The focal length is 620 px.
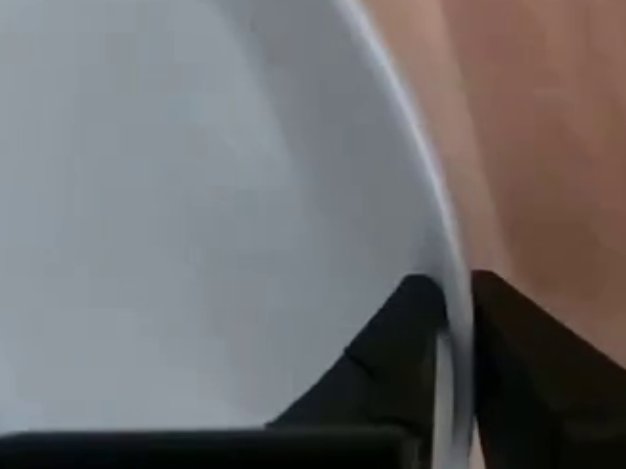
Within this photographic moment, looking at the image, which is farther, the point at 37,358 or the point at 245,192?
the point at 37,358

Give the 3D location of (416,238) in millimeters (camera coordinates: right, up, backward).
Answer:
(18, -1, -108)

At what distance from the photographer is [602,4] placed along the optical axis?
91 mm

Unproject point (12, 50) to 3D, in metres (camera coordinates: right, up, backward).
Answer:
(-0.070, 0.043, -0.153)

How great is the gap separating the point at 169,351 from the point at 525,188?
0.09m

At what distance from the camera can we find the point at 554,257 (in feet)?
0.37

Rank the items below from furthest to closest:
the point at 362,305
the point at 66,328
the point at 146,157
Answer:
1. the point at 66,328
2. the point at 146,157
3. the point at 362,305

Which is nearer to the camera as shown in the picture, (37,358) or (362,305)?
(362,305)

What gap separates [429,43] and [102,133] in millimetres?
81

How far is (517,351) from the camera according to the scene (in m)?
0.07

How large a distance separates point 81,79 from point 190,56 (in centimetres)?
3.1

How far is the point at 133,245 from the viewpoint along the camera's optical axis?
0.15 meters

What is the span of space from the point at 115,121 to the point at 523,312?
103 millimetres

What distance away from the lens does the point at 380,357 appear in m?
0.07

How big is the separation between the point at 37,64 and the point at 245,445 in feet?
0.46

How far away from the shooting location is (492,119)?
10.9cm

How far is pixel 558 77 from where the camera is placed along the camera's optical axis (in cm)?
10.0

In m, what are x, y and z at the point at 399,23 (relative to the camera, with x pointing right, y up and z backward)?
(0.016, 0.039, -0.111)

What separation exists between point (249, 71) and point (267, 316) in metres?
0.05

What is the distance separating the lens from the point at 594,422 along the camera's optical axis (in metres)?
0.06

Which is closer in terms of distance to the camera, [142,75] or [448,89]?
[448,89]

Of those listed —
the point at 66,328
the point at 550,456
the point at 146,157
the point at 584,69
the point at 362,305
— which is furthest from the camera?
the point at 66,328

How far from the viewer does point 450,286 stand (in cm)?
9.8
